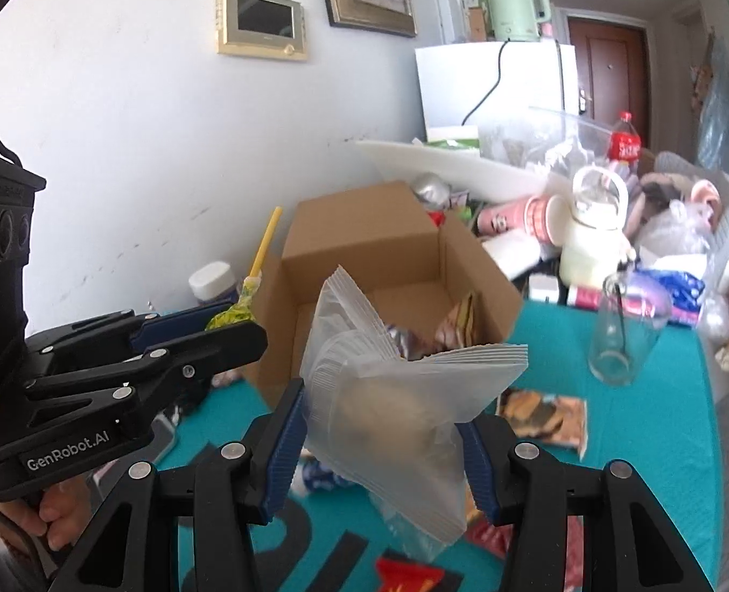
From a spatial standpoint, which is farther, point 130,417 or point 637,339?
point 637,339

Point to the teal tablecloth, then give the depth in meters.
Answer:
(651, 410), 0.246 meters

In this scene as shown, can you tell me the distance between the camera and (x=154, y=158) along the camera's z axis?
40.3 centimetres

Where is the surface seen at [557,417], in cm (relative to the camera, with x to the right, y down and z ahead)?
(18.3, 11.6, 26.2)

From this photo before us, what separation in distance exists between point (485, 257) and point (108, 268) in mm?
504

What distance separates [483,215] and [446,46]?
0.637m

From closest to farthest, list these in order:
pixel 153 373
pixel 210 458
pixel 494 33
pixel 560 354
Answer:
1. pixel 210 458
2. pixel 153 373
3. pixel 560 354
4. pixel 494 33

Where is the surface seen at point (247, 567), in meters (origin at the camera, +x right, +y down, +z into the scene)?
(-0.022, 0.049, 0.042)

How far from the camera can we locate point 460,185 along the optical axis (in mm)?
624

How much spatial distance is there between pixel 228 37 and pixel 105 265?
0.425 metres

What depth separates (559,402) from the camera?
27.5cm

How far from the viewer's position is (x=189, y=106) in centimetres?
42.4

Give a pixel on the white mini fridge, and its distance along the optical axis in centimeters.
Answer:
(489, 85), 79.3 centimeters

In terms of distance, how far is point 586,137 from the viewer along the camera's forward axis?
458 mm

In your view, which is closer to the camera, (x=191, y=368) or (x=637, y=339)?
(x=191, y=368)

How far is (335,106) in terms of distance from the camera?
0.728 metres

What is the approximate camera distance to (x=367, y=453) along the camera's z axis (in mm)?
104

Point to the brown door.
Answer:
(610, 77)

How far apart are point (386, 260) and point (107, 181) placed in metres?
0.437

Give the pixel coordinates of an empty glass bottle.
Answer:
(621,333)

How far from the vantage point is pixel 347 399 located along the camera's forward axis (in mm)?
103
